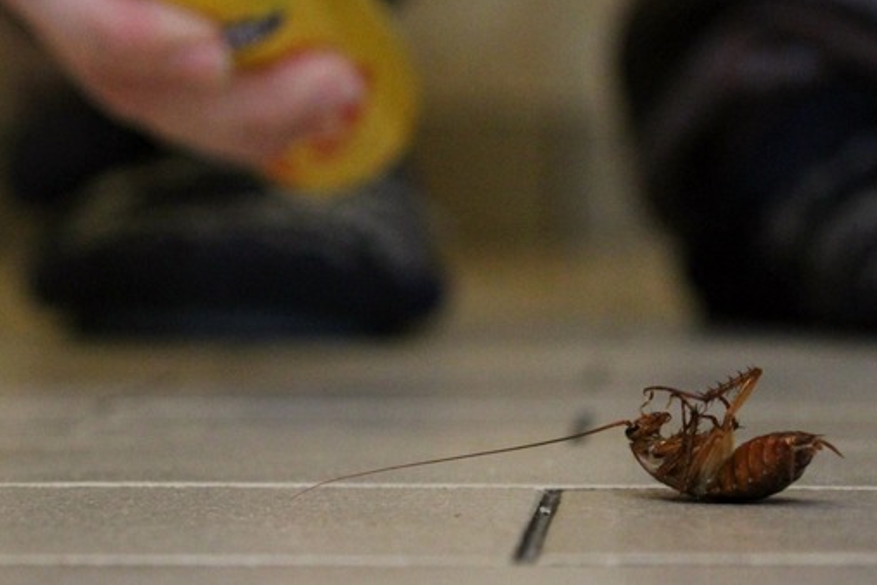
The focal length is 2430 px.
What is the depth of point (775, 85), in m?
0.758
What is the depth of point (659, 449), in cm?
40.7
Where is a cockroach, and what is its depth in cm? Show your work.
Position in the image: (689, 445)
Edges: (294, 497), (829, 445)
Size in the image = √((829 − 294)² + (497 − 445)²) = 538 px
Real size ≈ 8.8 cm
Depth = focal length × real size / size in the image = 2430 × 8.8 / 538 = 39.7 cm
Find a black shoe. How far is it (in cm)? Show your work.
Position in the image: (234, 257)
Edges: (37, 253), (435, 263)
Size in the image = √((435 − 37)² + (263 − 253)²) = 398 px
Real size ≈ 11.5 cm
Depth = focal length × real size / size in the image = 2430 × 11.5 / 398 = 70.2 cm
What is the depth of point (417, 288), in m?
0.708
